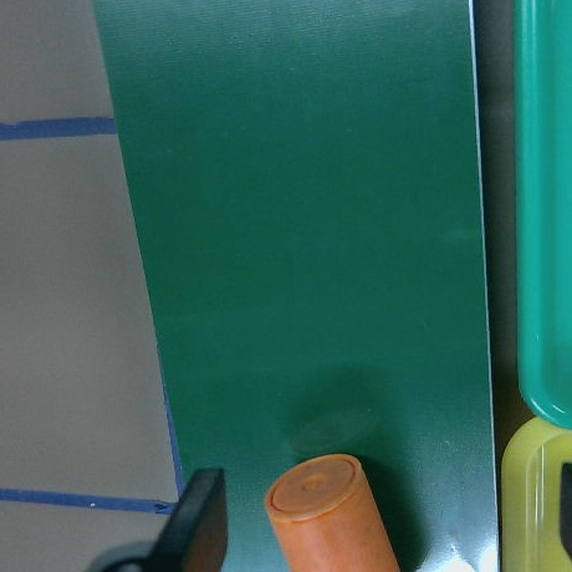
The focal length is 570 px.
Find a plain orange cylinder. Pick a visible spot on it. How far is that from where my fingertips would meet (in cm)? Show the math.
Where the fingertips would meet: at (390, 485), depth ~ 16.0 cm
Plain orange cylinder: at (323, 515), depth ~ 23.4 cm
Ahead = object depth - fingertip depth = 23.4 - 16.0 = 7.4 cm
Right of the fingertips ~ -2.2 cm
Down from the fingertips ~ 4.0 cm
Distance = sqrt(ahead**2 + right**2 + down**2) = sqrt(7.4**2 + (-2.2)**2 + 4.0**2) = 8.7 cm
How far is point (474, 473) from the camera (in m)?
0.26
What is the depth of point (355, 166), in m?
0.23
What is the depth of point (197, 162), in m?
0.24
